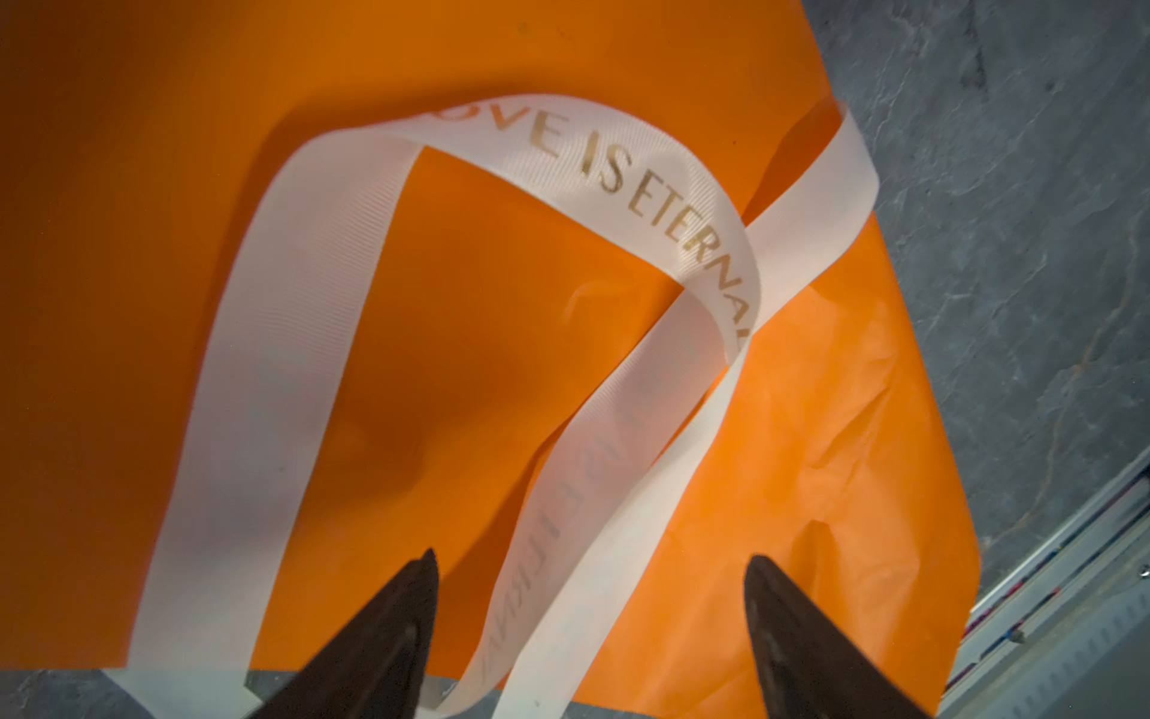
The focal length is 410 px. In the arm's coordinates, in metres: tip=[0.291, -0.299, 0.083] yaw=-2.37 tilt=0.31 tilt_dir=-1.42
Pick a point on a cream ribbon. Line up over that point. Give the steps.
Cream ribbon: pixel (653, 186)
Spot straight below the gripper: (562, 522)
Offset right in the picture ≈ 0.021 m
Offset up in the picture ≈ 0.084 m
Picture right, in the arm's axes = (cos(yaw), sin(yaw)) = (cos(-2.37), sin(-2.37)) = (-0.717, -0.697)
Picture up, in the arm's axes = (-sin(yaw), cos(yaw)) = (0.697, -0.717)
Move = offset right × picture right + offset up × picture up = 0.021 × (-0.717, -0.697) + 0.084 × (0.697, -0.717) = (0.043, -0.075) m
Goal = tip + move = (0.291, -0.299) + (0.043, -0.075) = (0.334, -0.374) m
Length of the move = √(0.043² + (-0.075)²) = 0.086 m
Already lined up (within 0.02 m)? 0.086 ≥ 0.02, so no
